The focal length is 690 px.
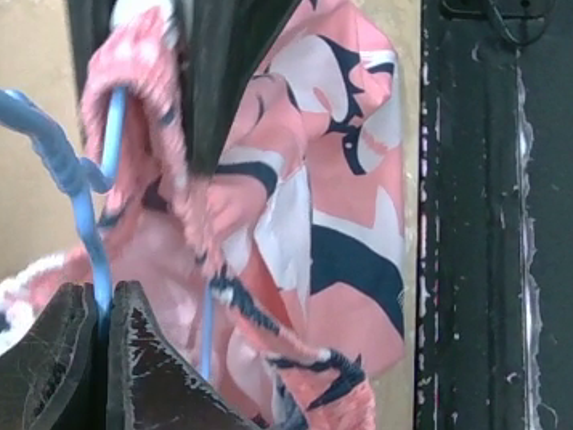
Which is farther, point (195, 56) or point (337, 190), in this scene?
point (337, 190)

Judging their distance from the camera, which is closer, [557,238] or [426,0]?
[557,238]

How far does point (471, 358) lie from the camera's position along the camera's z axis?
0.445 m

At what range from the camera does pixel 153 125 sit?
0.158 m

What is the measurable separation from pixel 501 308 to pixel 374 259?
0.270 ft

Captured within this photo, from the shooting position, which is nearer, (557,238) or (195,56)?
(195,56)

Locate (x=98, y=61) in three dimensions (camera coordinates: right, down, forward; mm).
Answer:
(-43, -35, 151)

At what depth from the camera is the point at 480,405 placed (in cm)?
43.7

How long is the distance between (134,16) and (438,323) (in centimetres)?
34.1

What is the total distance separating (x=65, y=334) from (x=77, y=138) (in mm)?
388

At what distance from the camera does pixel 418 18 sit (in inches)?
20.41

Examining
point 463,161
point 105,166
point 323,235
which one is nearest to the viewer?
point 105,166

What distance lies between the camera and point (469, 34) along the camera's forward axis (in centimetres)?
51.1

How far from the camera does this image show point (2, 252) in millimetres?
441

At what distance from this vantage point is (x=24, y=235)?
44.6 cm

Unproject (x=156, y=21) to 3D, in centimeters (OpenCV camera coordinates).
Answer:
(-3.0, -4.4, 15.3)

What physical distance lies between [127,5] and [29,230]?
1.078 feet

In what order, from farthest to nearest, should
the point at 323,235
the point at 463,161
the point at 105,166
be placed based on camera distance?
the point at 463,161 → the point at 323,235 → the point at 105,166

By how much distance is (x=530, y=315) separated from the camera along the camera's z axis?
45.2 centimetres

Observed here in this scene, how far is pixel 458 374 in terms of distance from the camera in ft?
1.451

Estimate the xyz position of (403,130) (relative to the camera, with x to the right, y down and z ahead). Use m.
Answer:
(0.076, -0.058, 0.491)

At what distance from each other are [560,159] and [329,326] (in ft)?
0.626

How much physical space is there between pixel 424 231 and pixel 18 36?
323mm
